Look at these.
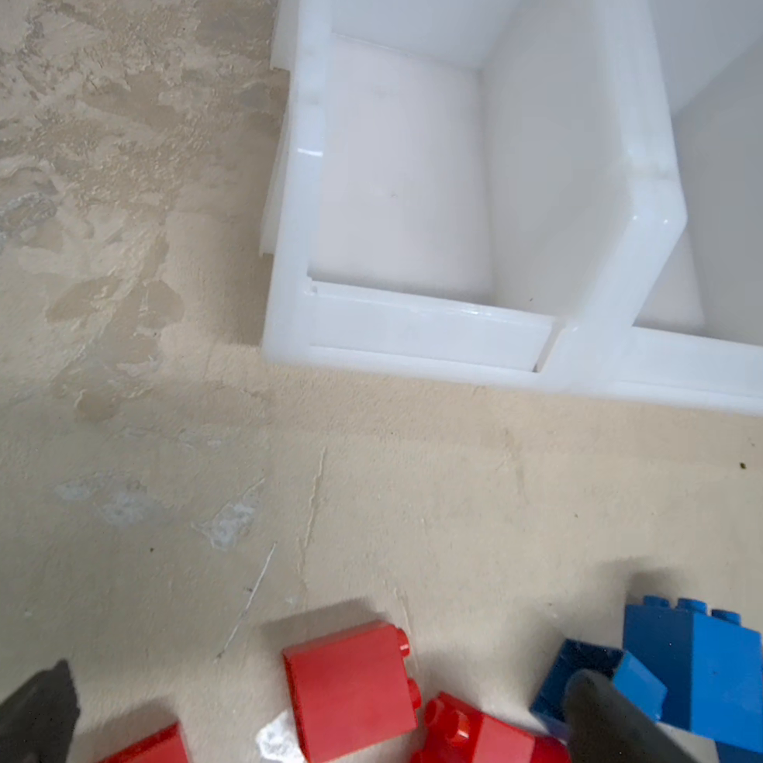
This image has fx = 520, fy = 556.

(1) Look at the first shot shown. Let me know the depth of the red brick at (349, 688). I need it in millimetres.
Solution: roughly 172 mm
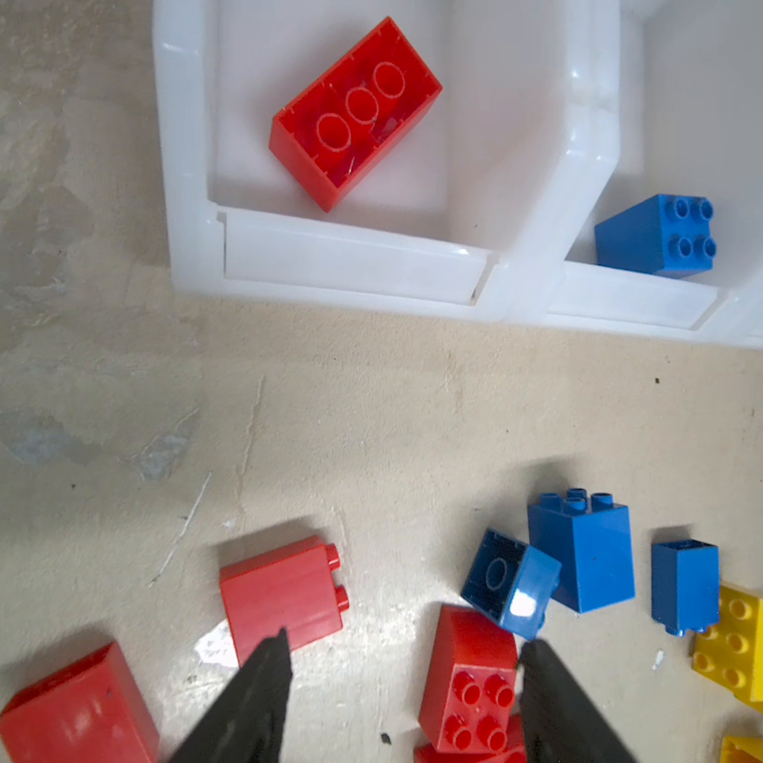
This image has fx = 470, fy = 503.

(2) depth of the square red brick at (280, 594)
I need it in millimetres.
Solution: roughly 167 mm
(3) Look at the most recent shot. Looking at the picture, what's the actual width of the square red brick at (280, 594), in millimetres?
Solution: roughly 39 mm
